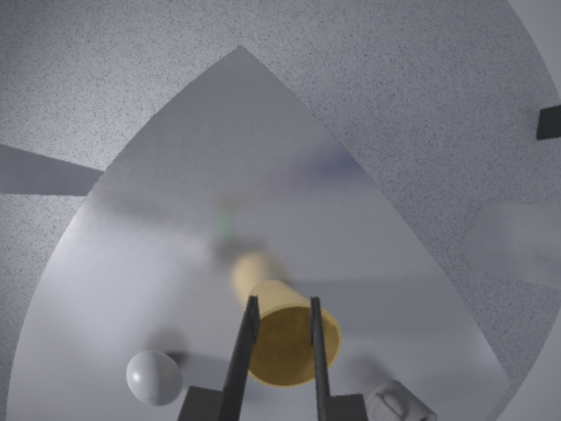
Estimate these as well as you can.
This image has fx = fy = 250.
**What would it take, sideways and vertically, for the arm to point at the spot at x=88, y=364 in inches? Use a full sentence.**
To face the spot at x=88, y=364 head-on, the hand should translate 11.0 inches left and 5.9 inches down.

**How much space is there between your fingertips and the mug at pixel x=399, y=402 in inches? Use a full sentence.**
The mug at pixel x=399, y=402 is located 11.7 inches from the end effector's fingertips.

**The ball at pixel x=154, y=378: lateral and vertical shift needed to align the TCP in inches? Use a full sentence.**
The gripper is lined up with the ball at pixel x=154, y=378 once it moves 5.4 inches left and 4.2 inches down.

**With 1 inch more along my pointing direction, would I still be short of the spot at x=261, y=404? True or false?**
True.

**how much to move the arm left or right and up or down so it lines up with the spot at x=261, y=404
[inches] Use a full sentence.**
The lateral and vertical move bringing the gripper in line with the spot at x=261, y=404 is 1.9 inches left and 9.0 inches down.

